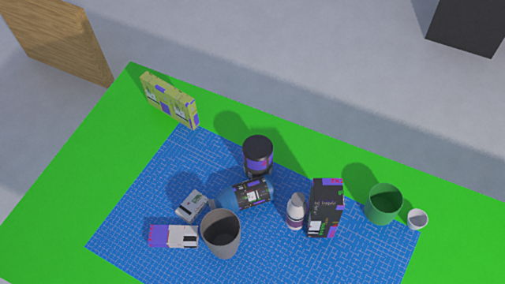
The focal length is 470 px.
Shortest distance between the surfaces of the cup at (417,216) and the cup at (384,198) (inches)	0.9 inches
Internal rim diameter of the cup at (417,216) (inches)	1.7 inches
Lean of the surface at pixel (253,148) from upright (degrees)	90°
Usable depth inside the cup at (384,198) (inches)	2.8 inches
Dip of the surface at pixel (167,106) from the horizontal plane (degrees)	90°
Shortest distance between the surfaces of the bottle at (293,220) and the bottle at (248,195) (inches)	1.7 inches
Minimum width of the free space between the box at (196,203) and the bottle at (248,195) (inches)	0.4 inches
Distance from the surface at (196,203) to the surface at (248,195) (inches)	5.3 inches
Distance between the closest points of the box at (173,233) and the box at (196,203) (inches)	0.5 inches
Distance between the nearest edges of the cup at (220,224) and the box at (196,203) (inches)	2.7 inches
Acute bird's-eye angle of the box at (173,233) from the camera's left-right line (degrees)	2°
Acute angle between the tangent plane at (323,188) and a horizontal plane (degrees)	0°
